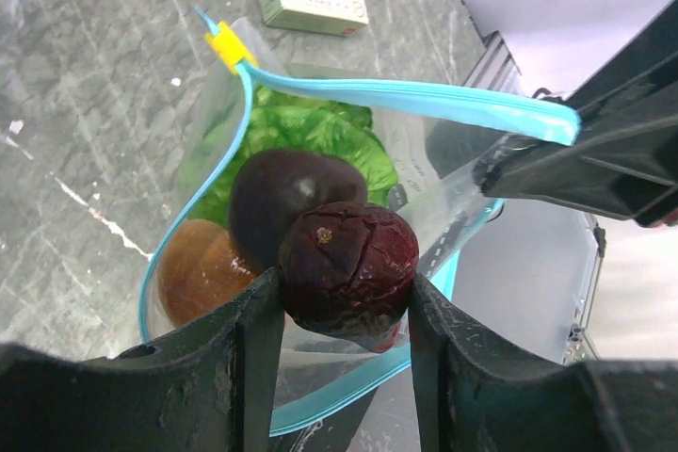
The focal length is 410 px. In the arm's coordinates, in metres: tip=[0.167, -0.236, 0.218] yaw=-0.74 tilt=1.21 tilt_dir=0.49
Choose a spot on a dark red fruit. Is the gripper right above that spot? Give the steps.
Dark red fruit: pixel (349, 259)
Spot straight below the gripper: (168, 288)
Error right in the picture ≈ -0.016 m (as if seen from straight overhead; perspective puts the point's pixel right of the landing spot)
Error up in the picture ≈ 0.003 m
Picture right, in the arm's axes = (cos(yaw), sin(yaw)) = (cos(-0.74), sin(-0.74)) = (0.738, -0.674)
Picture up, in the arm's axes = (-sin(yaw), cos(yaw)) = (0.674, 0.738)
Move = error right × picture right + error up × picture up = -0.016 × (0.738, -0.674) + 0.003 × (0.674, 0.738) = (-0.010, 0.013) m
Goal = tip + move = (0.167, -0.236) + (-0.010, 0.013) = (0.157, -0.223) m
Distance to move = √((-0.010)² + 0.013²) = 0.016 m
Lined up (within 0.02 m)? 0.016 < 0.02, so yes
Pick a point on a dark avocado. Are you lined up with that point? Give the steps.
Dark avocado: pixel (272, 188)
Spot straight below the gripper: (168, 288)
Error right in the picture ≈ -0.021 m (as if seen from straight overhead; perspective puts the point's pixel right of the landing spot)
Error up in the picture ≈ 0.034 m
Picture right, in the arm's axes = (cos(yaw), sin(yaw)) = (cos(-0.74), sin(-0.74)) = (0.738, -0.674)
Picture up, in the arm's axes = (-sin(yaw), cos(yaw)) = (0.674, 0.738)
Move = error right × picture right + error up × picture up = -0.021 × (0.738, -0.674) + 0.034 × (0.674, 0.738) = (0.007, 0.039) m
Goal = tip + move = (0.167, -0.236) + (0.007, 0.039) = (0.174, -0.197) m
Distance to move = √(0.007² + 0.039²) = 0.040 m
Lined up (within 0.02 m)? 0.040 ≥ 0.02, so no
